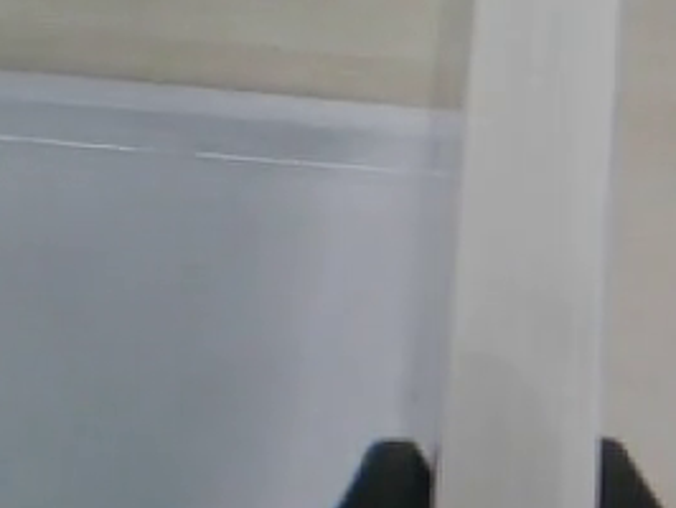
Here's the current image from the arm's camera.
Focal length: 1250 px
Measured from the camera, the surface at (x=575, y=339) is 10 cm away.
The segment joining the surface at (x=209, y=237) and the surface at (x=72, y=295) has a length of 3 cm.
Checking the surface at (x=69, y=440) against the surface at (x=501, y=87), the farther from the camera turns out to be the surface at (x=69, y=440).
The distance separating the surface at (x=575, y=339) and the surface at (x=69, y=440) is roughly 23 cm.
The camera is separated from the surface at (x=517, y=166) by 10 cm.
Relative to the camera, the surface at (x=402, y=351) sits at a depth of 32 cm.
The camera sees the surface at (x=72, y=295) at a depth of 32 cm.
